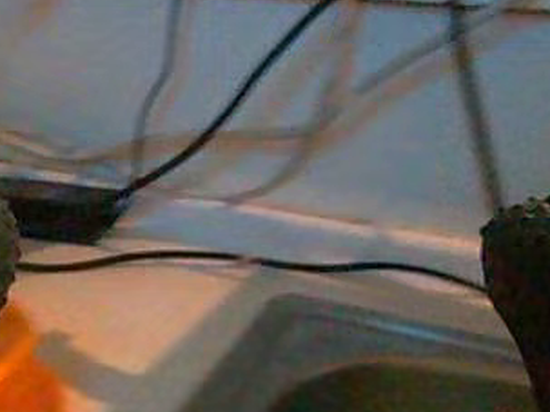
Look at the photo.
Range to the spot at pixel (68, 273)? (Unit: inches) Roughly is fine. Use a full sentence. The spot at pixel (68, 273) sits 20 in from the camera.
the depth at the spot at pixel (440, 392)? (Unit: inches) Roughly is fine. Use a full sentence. Measured from the camera, the spot at pixel (440, 392) is 17 in away.
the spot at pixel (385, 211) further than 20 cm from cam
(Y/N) Y
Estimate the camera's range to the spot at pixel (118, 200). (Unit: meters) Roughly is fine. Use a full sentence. Seen from the camera, the spot at pixel (118, 200) lies at a depth of 0.56 m.
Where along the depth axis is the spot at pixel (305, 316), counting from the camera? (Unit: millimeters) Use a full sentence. Relative to the camera, the spot at pixel (305, 316) sits at a depth of 479 mm.
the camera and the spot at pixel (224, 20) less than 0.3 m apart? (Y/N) N
